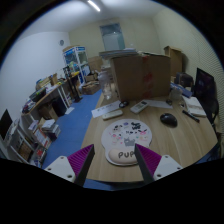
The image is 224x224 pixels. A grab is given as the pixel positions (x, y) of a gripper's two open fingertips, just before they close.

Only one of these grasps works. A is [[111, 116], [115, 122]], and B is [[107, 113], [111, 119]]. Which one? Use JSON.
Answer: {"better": "B", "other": "finger_hits_object"}

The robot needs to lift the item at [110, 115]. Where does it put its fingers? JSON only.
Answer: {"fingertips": [[112, 111], [115, 119]]}

